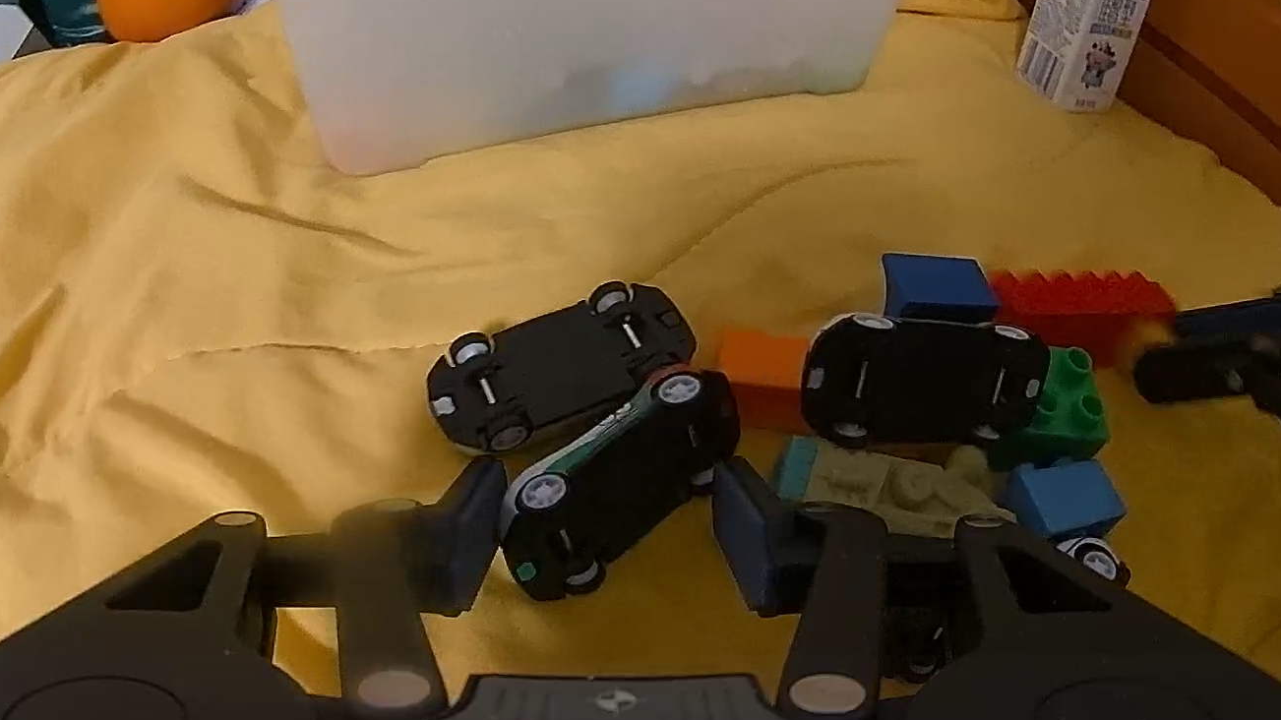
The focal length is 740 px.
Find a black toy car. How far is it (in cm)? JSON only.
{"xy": [625, 485], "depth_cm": 14.1}
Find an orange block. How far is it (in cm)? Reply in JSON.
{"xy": [762, 367], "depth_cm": 17.7}
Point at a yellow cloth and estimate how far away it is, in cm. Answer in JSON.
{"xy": [167, 249], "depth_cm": 21.1}
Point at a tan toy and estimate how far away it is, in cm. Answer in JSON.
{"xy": [895, 485], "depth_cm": 15.3}
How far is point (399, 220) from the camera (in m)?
0.232
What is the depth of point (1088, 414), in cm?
16.1
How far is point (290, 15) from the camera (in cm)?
19.6
